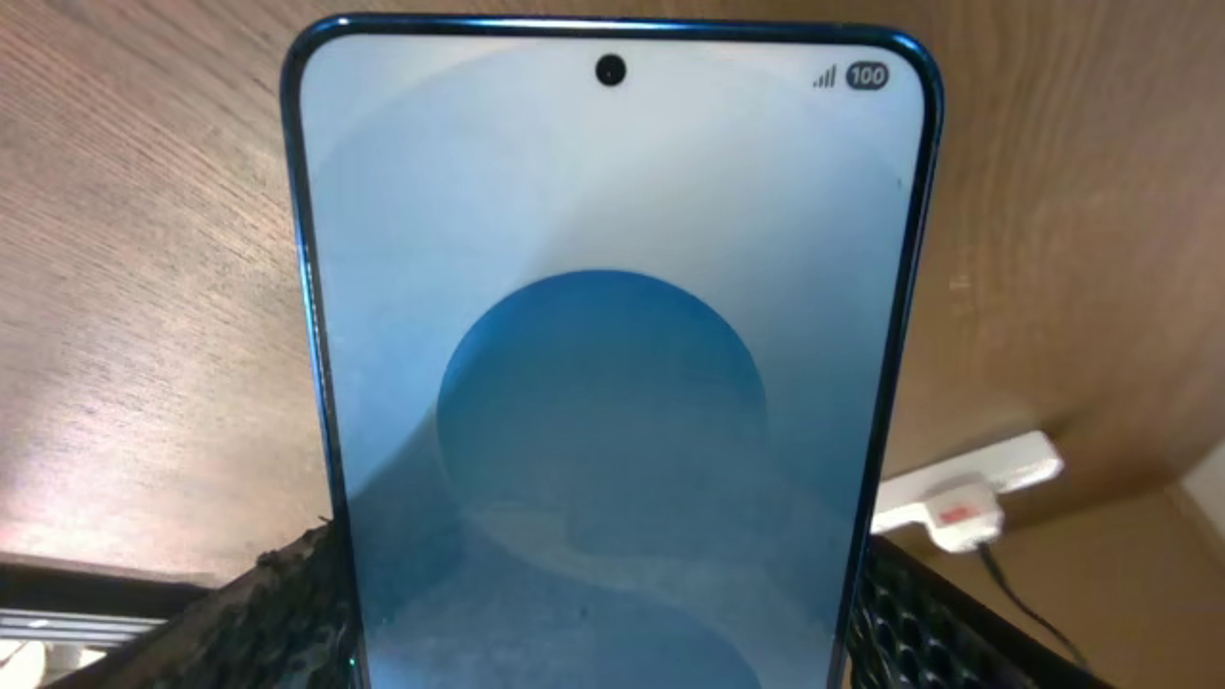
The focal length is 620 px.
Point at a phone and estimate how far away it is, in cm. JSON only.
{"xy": [609, 200], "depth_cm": 7.3}
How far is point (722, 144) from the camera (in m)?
0.071
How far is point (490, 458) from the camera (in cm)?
8.4
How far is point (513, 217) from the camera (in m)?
0.074
